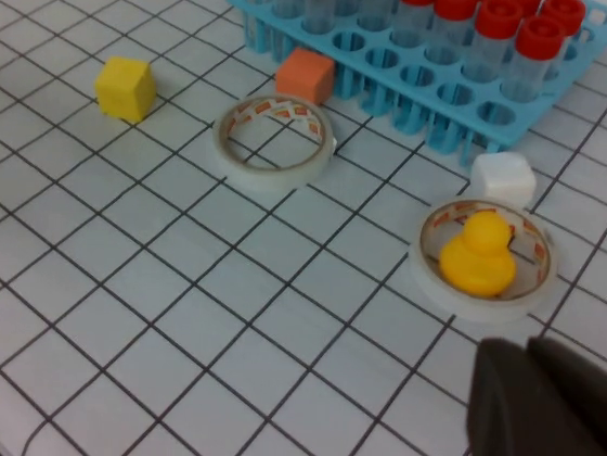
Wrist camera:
physical length of the red-capped test tube at (540, 33) = 6.0 centimeters.
the red-capped test tube at (540, 33) est. width = 2.4 centimeters.
the red-capped test tube at (540, 33) depth = 44.0 centimeters.
distance the blue rack at (427, 97) to the red-capped test tube at (540, 33) = 8.2 centimeters.
